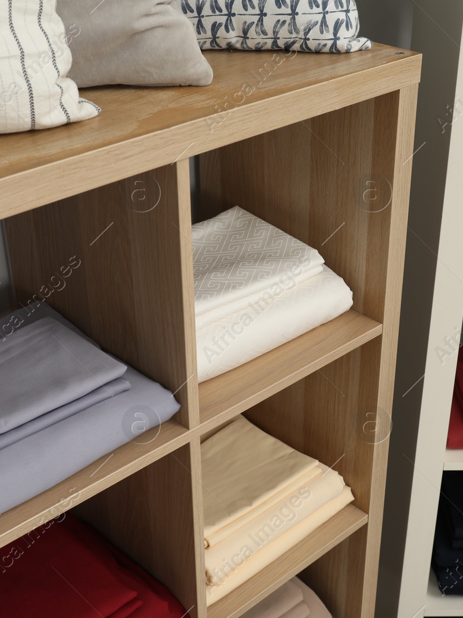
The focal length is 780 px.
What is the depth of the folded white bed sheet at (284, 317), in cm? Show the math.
Edge pixels: (197, 358), (347, 285)
Physical span ≈ 24.0 cm
Apparent span = sqrt((347 - 197)^2 + (358 - 285)^2) = 167 px
Distance = focal length * physical span / apparent span = 780 * 24.0 / 167 = 112.1 cm
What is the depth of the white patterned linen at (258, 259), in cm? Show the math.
Edge pixels: (194, 312), (322, 257)
Physical span ≈ 21.1 cm
Apparent span = sqrt((322 - 194)^2 + (312 - 257)^2) = 139 px
Distance = focal length * physical span / apparent span = 780 * 21.1 / 139 = 118.4 cm
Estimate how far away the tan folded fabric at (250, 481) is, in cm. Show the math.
Edge pixels: (204, 537), (318, 461)
Physical span ≈ 24.0 cm
Apparent span = sqrt((318 - 204)^2 + (537 - 461)^2) = 137 px
Distance = focal length * physical span / apparent span = 780 * 24.0 / 137 = 136.6 cm
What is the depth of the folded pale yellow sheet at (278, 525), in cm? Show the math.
Edge pixels: (206, 573), (338, 473)
Physical span ≈ 27.3 cm
Apparent span = sqrt((338 - 206)^2 + (573 - 473)^2) = 166 px
Distance = focal length * physical span / apparent span = 780 * 27.3 / 166 = 128.3 cm
